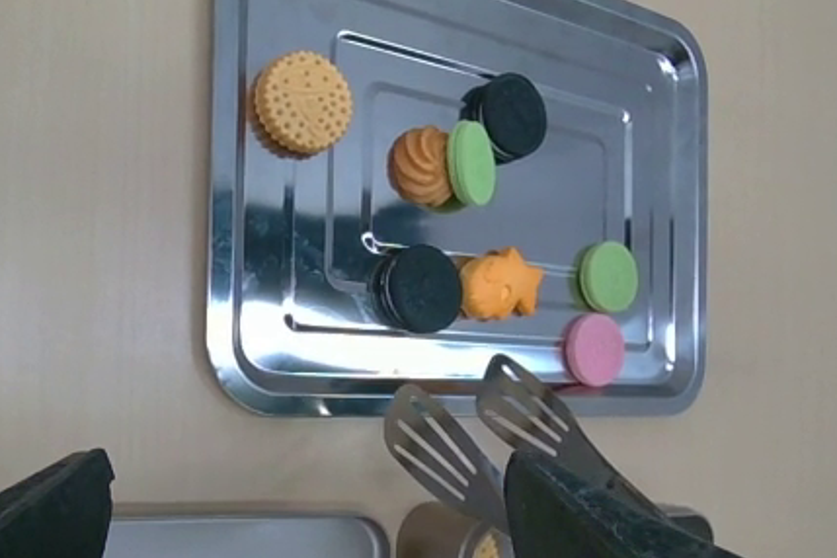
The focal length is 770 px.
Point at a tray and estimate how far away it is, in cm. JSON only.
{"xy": [420, 10], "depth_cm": 41.0}
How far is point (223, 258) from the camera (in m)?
0.347
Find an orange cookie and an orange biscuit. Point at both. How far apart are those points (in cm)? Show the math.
Orange cookie: pixel (303, 102), depth ≈ 36.2 cm
Orange biscuit: pixel (498, 281), depth ≈ 41.8 cm
Gap across the image ≈ 13.0 cm
Depth gap = 41.8 − 36.2 = 5.6 cm
Total distance = √(gap across the image² + depth gap²) = √(13.0² + 5.6²) = 14.2 cm
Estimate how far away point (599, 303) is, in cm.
46.4
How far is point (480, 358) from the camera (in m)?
0.429
